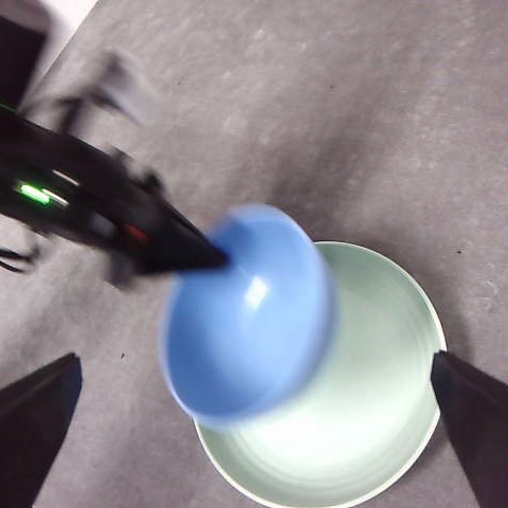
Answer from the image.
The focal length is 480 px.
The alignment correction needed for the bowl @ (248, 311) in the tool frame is 0.6cm to the left and 9.1cm down.
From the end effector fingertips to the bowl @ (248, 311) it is 21.9cm.
